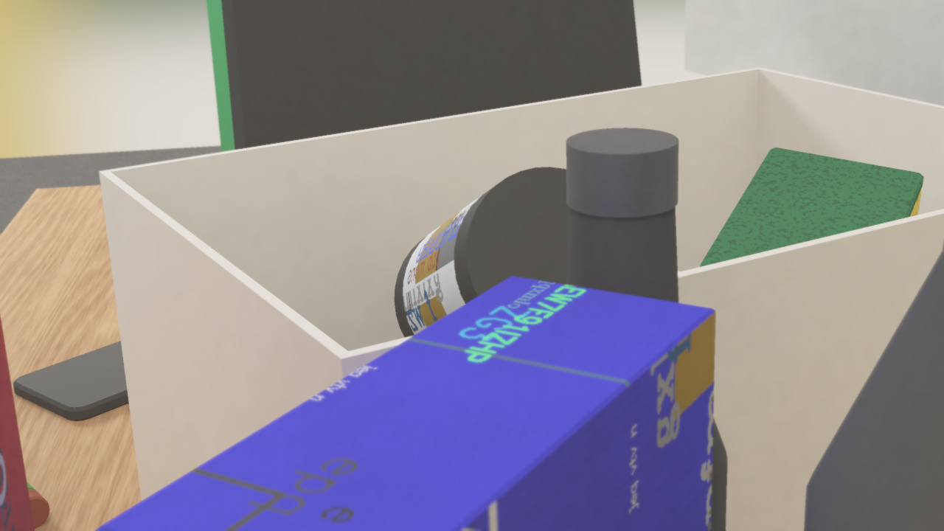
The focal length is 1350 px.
Question: Please tell me whether the point at column 295, row 453 or the point at column 409, row 14 is farther from the camera.
Answer: The point at column 409, row 14

Question: Tell which is farther away: the point at column 749, row 4 or the point at column 77, row 410.
Answer: The point at column 749, row 4

Question: The point at column 77, row 410 and the point at column 409, row 14: distance? No need to be exact.
Answer: Around 523 millimetres

Question: Find which of the point at column 682, row 84 and the point at column 720, row 349 lies farther from the camera.
Answer: The point at column 682, row 84

Question: Under 100 millimetres from the camera, the point at column 863, row 518? Yes or no?
Answer: No

